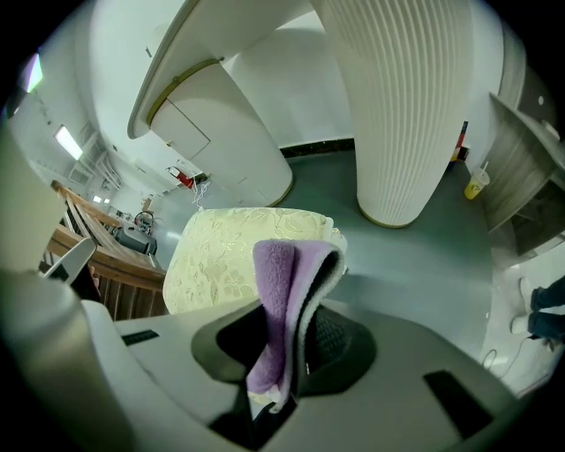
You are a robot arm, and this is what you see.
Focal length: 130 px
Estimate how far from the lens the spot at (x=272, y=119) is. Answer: 69 centimetres.
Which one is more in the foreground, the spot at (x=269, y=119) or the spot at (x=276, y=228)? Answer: The spot at (x=276, y=228).
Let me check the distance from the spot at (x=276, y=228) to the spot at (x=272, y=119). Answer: 86 centimetres.
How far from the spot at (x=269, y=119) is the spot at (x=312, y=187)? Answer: 51 centimetres.
